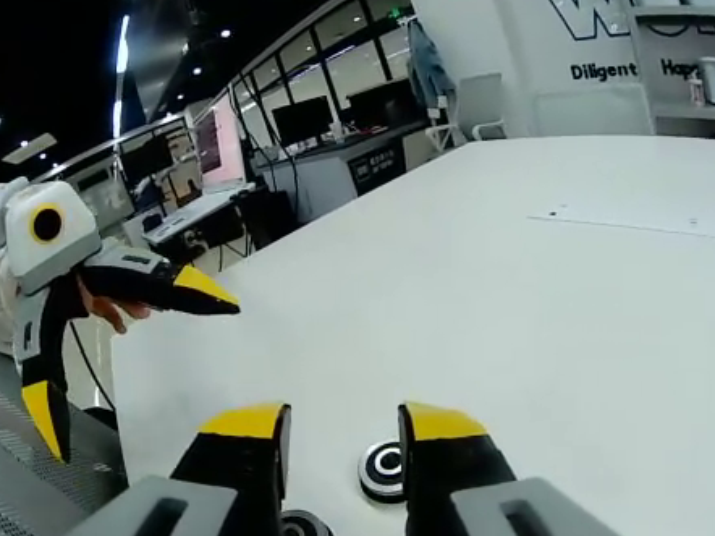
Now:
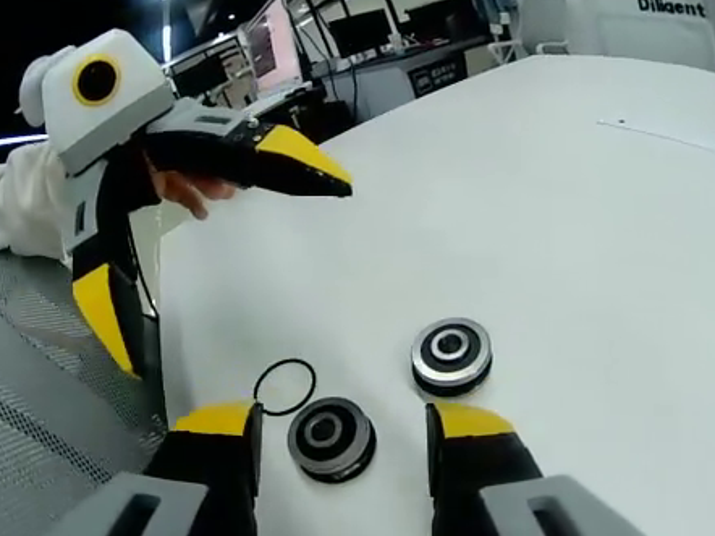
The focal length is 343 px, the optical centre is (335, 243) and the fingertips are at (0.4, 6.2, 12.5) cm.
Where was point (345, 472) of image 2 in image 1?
out of view
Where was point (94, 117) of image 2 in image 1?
[43, 253]
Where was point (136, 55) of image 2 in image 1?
[77, 208]
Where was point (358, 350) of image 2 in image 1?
[312, 464]
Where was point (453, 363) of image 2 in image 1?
[394, 477]
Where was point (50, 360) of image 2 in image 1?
[16, 457]
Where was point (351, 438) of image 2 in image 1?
out of view
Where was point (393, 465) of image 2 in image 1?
out of view
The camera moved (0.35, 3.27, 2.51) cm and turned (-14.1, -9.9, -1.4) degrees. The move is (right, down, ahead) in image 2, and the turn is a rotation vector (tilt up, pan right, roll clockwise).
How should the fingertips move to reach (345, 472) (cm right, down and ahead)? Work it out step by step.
In image 1: out of view, so can't triangulate
Depth by eye ≈ 13.2 cm
Right of the camera ≈ 0.5 cm
Down from the camera ≈ 10.5 cm
Offset = (right, down, depth) − fingertips = (0.5, 10.5, 13.2) − (0.4, 6.2, 12.5) = (0.1, 4.3, 0.7) cm
Would closing now pinch that exact spot? no
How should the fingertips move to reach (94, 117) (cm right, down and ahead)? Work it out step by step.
In image 1: (43, 253)
Lens distortion: too large to triangulate
Depth by eye ≈ 13.9 cm
Right of the camera ≈ -12.7 cm
Down from the camera ≈ -6.7 cm
Offset = (right, down, depth) − fingertips = (-12.7, -6.7, 13.9) − (0.4, 6.2, 12.5) = (-13.1, -12.9, 1.4) cm
Would closing now pinch that exact spot? no
